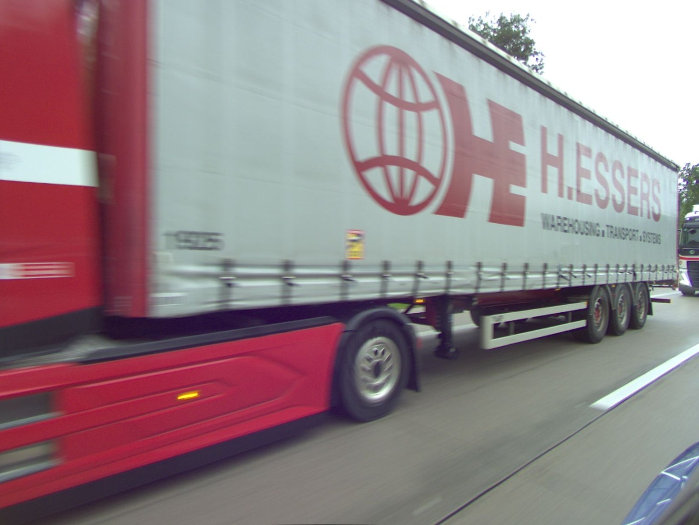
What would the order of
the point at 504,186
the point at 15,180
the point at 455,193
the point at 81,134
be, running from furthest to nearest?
the point at 504,186, the point at 455,193, the point at 81,134, the point at 15,180

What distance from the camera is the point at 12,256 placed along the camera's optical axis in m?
2.13

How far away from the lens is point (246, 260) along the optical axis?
3.06m

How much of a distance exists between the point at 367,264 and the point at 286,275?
2.62 ft

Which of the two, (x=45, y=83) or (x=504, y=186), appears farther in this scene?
(x=504, y=186)

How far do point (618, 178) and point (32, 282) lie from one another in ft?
30.7

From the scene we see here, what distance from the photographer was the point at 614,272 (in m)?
8.36

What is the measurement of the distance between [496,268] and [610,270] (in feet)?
13.1

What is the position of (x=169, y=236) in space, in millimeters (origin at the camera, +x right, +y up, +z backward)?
(-1132, 154, -2664)

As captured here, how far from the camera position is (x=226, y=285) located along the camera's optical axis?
116 inches

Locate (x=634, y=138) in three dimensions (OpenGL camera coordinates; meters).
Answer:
(5.71, 2.40, -9.00)

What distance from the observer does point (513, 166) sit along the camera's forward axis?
5.68 m

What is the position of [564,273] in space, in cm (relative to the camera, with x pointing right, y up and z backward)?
(323, -16, -673)

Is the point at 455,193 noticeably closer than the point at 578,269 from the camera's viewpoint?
Yes

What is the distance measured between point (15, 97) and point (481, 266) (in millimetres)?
4441

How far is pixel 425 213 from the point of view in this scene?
4419mm

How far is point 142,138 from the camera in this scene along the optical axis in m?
2.55

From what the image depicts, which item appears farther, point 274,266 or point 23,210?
point 274,266

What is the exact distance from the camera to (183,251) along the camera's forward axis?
295 cm

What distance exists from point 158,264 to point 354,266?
1.61 m

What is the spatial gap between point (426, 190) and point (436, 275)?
0.86 m

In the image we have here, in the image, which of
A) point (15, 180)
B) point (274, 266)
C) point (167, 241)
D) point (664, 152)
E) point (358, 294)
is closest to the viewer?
point (15, 180)

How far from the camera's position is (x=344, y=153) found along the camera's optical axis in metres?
3.65
